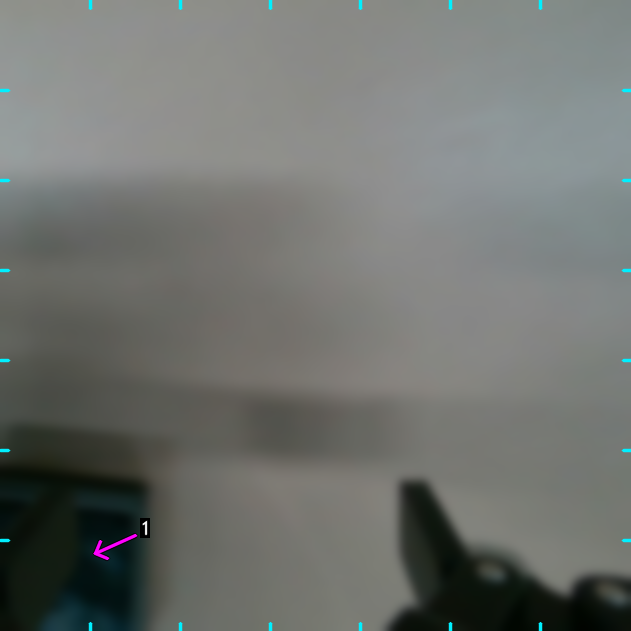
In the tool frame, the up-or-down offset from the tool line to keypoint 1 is 5 cm down.
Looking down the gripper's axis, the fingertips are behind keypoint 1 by 5 cm.
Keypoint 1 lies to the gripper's left.
